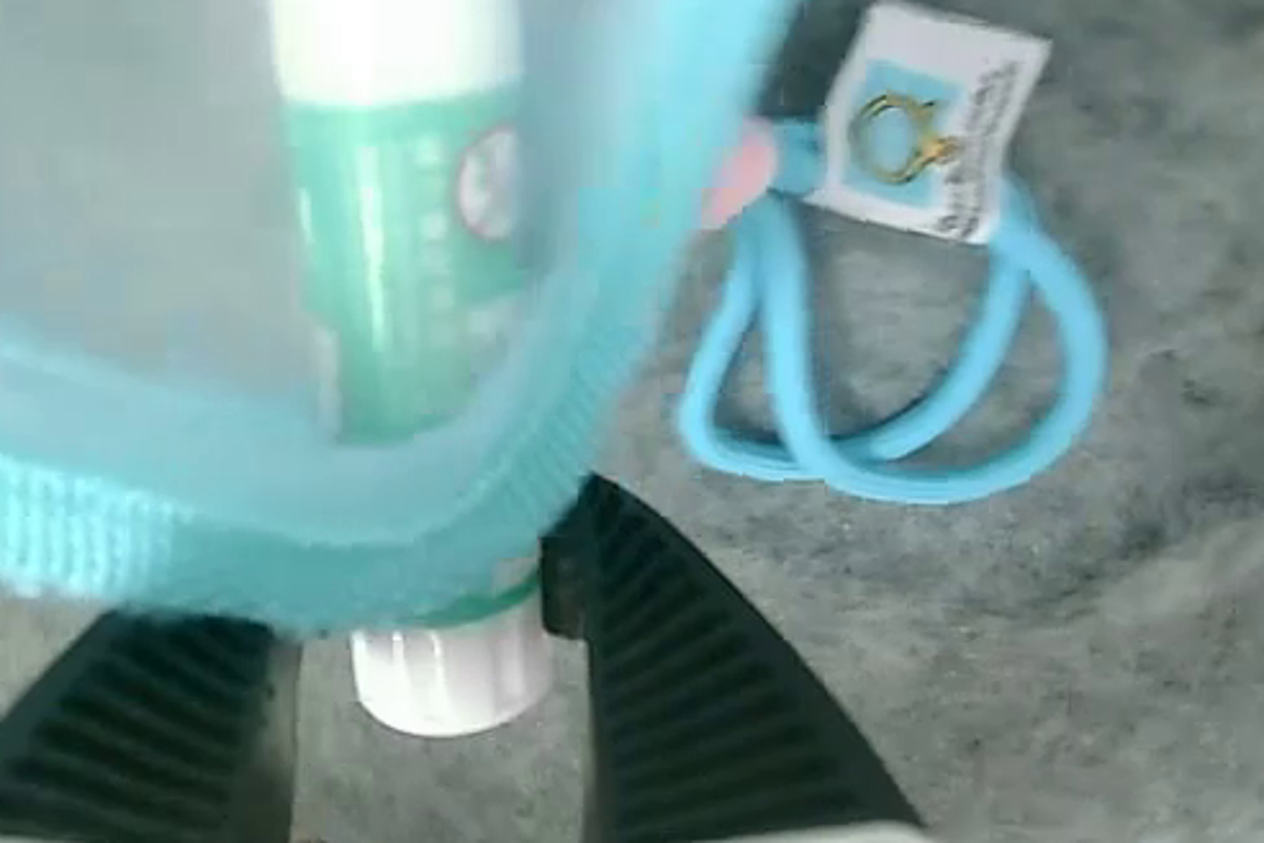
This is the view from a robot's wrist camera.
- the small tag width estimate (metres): 0.027
